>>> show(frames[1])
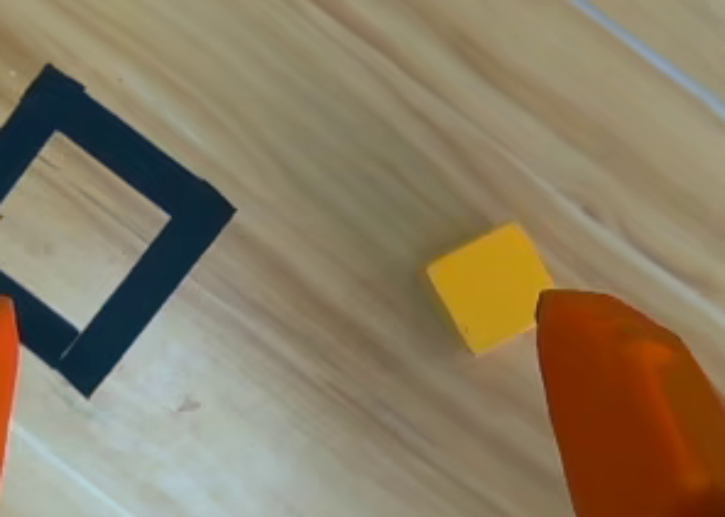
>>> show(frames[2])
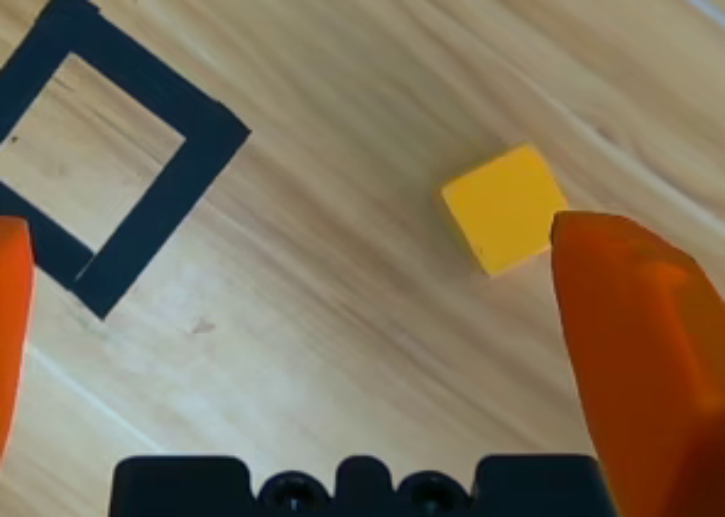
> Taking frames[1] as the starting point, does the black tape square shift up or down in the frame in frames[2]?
up
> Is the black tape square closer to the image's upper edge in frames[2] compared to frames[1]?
yes
